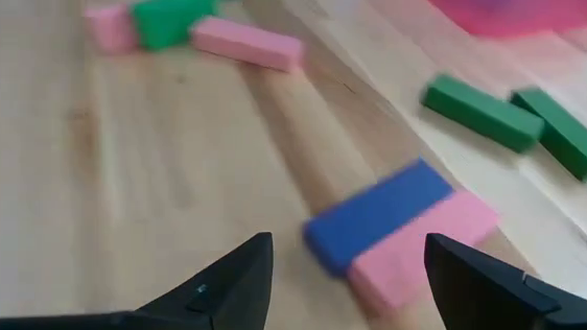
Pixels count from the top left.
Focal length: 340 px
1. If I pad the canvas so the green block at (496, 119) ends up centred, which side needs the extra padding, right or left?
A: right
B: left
A
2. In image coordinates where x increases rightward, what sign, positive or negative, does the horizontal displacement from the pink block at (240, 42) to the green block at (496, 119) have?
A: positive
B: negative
A
